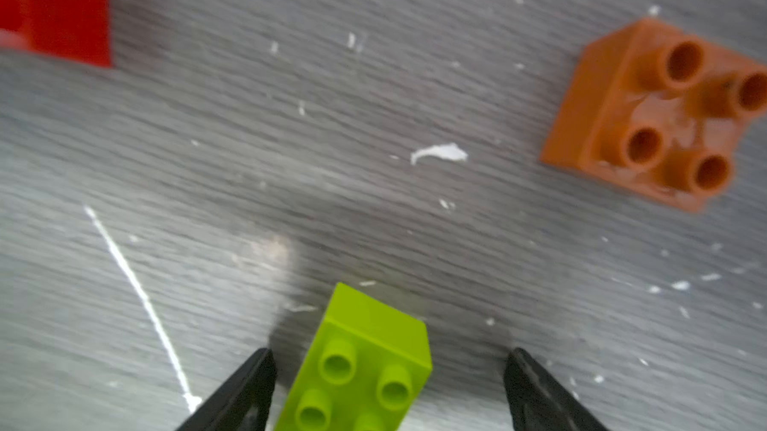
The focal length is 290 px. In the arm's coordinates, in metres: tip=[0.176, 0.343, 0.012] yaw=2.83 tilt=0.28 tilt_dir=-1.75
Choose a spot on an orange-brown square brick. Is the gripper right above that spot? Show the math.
Orange-brown square brick: pixel (657, 117)
Where the gripper would land: (396, 361)
Error right in the image ~ 0.056 m
Error up in the image ~ 0.072 m
Image right, in the arm's axes = (cos(yaw), sin(yaw)) = (cos(2.83), sin(2.83)) = (-0.952, 0.307)
Image up, in the arm's axes = (-sin(yaw), cos(yaw)) = (-0.307, -0.952)
Move = error right * image right + error up * image up = 0.056 * (-0.952, 0.307) + 0.072 * (-0.307, -0.952) = (-0.075, -0.051) m
Goal = tip + move = (0.176, 0.343) + (-0.075, -0.051) = (0.101, 0.292) m
Distance to move = sqrt((-0.075)**2 + (-0.051)**2) = 0.091 m
Lined up (within 0.02 m)? 0.091 >= 0.02, so no
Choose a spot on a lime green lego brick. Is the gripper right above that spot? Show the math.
Lime green lego brick: pixel (359, 383)
Where the gripper would land: (396, 361)
Error right in the image ~ -0.009 m
Error up in the image ~ 0.009 m, ignoring height (the point only appears below the landing spot because of the viewpoint)
Image right, in the arm's axes = (cos(yaw), sin(yaw)) = (cos(2.83), sin(2.83)) = (-0.952, 0.307)
Image up, in the arm's axes = (-sin(yaw), cos(yaw)) = (-0.307, -0.952)
Move = error right * image right + error up * image up = -0.009 * (-0.952, 0.307) + 0.009 * (-0.307, -0.952) = (0.006, -0.011) m
Goal = tip + move = (0.176, 0.343) + (0.006, -0.011) = (0.182, 0.332) m
Distance to move = sqrt(0.006**2 + (-0.011)**2) = 0.013 m
Lined up (within 0.02 m)? 0.013 < 0.02, so yes
